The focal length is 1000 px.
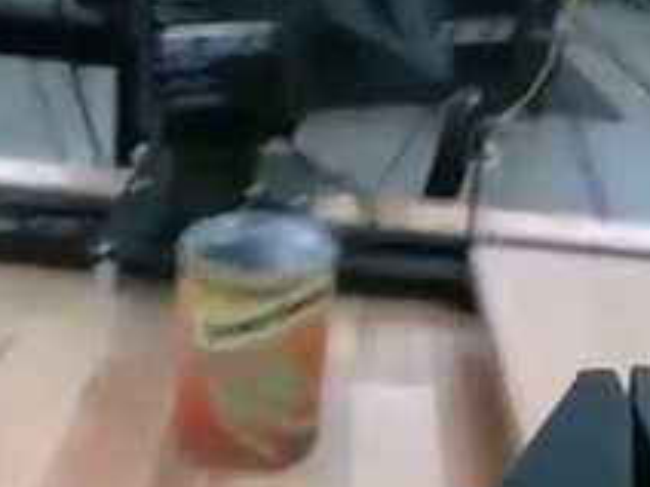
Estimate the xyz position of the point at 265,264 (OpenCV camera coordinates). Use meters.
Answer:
(-0.023, 0.009, 0.432)

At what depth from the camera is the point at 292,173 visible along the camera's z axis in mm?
654

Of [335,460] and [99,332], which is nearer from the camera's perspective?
[335,460]

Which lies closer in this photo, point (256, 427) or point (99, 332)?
point (256, 427)

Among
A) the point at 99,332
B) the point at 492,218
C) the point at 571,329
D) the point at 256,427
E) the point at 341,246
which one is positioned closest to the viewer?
the point at 256,427

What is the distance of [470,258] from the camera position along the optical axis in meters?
0.603

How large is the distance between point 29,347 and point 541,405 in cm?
26.9

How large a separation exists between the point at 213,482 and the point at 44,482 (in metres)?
0.069

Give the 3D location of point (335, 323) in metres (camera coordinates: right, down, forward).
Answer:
(0.009, 0.047, 0.597)

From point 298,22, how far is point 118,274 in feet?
0.815

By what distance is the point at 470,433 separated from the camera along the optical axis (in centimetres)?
50.0

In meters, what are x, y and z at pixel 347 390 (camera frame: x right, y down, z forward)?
(0.014, 0.077, 0.529)

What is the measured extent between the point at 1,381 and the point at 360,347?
184 millimetres

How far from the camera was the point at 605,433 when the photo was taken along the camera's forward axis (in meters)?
0.083

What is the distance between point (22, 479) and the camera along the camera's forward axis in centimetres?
45.0

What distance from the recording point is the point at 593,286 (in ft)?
1.875

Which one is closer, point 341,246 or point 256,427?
point 256,427

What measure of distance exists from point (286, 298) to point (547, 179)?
9.179ft

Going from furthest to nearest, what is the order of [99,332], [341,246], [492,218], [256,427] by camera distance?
[492,218], [341,246], [99,332], [256,427]

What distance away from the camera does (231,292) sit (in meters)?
0.431

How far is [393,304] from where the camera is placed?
628mm

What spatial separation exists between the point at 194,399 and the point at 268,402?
0.035 meters

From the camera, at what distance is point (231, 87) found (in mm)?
441
